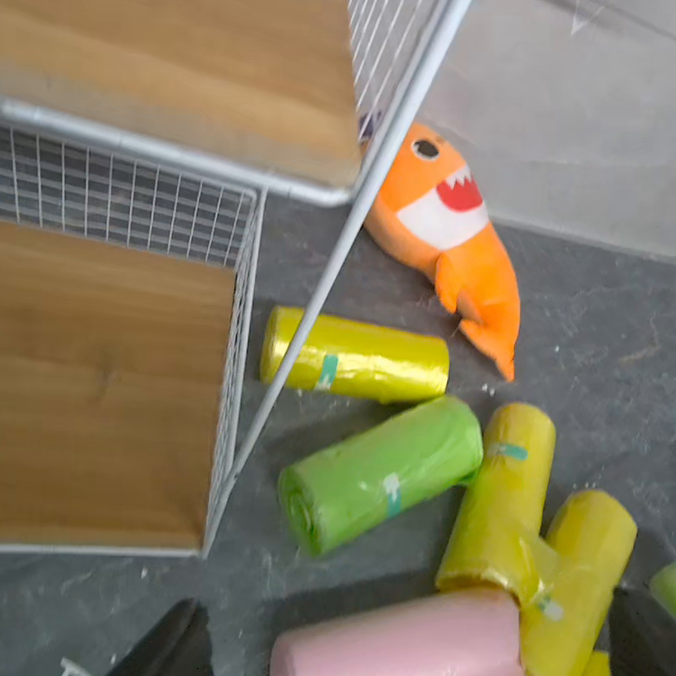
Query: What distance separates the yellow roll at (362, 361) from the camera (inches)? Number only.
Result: 15
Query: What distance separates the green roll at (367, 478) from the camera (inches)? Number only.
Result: 13
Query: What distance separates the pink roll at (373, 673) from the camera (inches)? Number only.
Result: 11
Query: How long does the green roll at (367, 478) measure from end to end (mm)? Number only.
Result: 134
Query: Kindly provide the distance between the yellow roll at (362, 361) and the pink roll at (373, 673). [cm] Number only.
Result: 18
